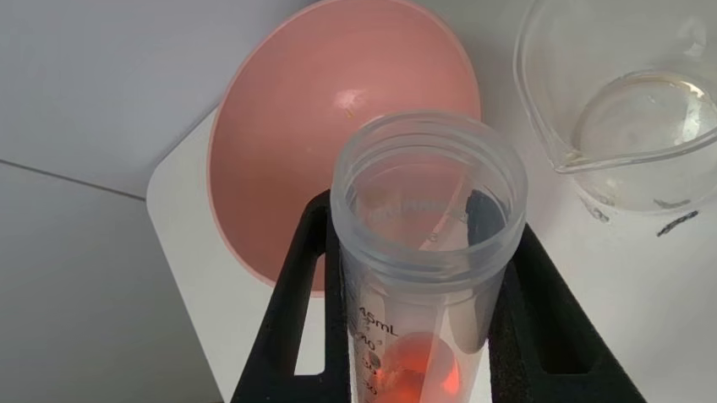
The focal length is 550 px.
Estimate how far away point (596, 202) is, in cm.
27.5
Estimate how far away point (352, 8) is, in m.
0.27
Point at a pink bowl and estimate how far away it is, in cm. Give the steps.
Location: (361, 60)
Edges: (211, 206), (441, 22)
Size in pixels = √((441 − 211)² + (206 − 22)²) = 295 px
Actual size ≈ 14.6 cm
Distance from the camera = focal length × actual size / size in pixels = 550 × 14.6 / 295 = 27.2 cm
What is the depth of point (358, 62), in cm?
30.4
